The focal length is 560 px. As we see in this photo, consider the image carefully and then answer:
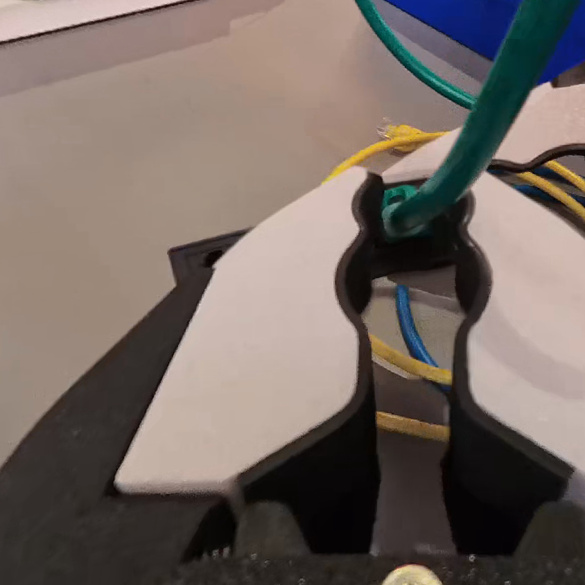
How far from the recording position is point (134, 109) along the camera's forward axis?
0.38m

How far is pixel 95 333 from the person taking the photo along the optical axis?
27.7 cm

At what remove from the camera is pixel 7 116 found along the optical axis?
37.5 centimetres

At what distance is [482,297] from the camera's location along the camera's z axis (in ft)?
0.28

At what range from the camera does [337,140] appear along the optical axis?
350 mm

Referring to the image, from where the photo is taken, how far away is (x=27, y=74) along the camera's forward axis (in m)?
0.40

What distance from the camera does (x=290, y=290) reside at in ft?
0.30

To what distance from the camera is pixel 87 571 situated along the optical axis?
0.07 metres

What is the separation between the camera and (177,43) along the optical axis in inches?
16.75
